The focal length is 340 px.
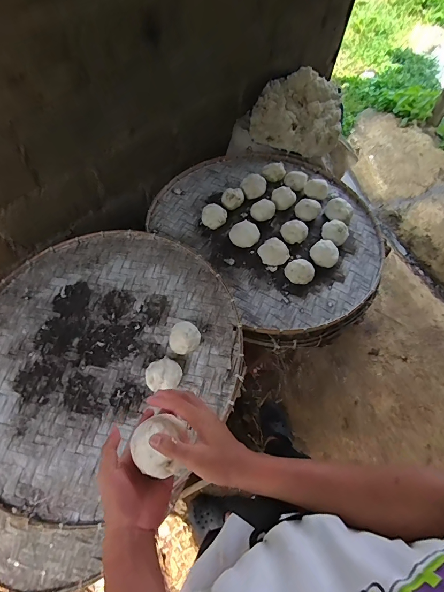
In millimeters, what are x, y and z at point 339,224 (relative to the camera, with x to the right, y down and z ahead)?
(345, -210, 987)

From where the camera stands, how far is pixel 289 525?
0.376 m

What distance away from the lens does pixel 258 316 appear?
0.881 meters

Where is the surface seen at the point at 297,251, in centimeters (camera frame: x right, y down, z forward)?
(22.3, -13.1, 100.0)

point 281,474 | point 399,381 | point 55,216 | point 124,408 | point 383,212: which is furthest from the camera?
point 383,212

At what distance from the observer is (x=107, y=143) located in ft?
3.223

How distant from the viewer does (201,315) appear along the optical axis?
85.5cm

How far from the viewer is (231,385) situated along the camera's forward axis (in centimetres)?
78.4

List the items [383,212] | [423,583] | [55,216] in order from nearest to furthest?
[423,583] → [55,216] → [383,212]

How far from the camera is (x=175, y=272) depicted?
3.005 ft

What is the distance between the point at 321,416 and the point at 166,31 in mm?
1430

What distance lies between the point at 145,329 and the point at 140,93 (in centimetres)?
66.7

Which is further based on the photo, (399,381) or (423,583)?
(399,381)

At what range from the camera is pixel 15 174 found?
0.844m

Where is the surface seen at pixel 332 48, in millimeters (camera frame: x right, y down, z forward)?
(475, -1065, 1453)

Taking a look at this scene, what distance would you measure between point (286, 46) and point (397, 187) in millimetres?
1306

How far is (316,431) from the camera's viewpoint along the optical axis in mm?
1366

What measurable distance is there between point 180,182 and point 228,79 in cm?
40.4

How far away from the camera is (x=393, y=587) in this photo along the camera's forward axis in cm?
20.0

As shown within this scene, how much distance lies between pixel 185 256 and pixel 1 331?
0.509 m

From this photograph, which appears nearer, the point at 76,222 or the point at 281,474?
the point at 281,474

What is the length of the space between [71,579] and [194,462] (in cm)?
53.9

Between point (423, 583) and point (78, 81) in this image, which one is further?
point (78, 81)
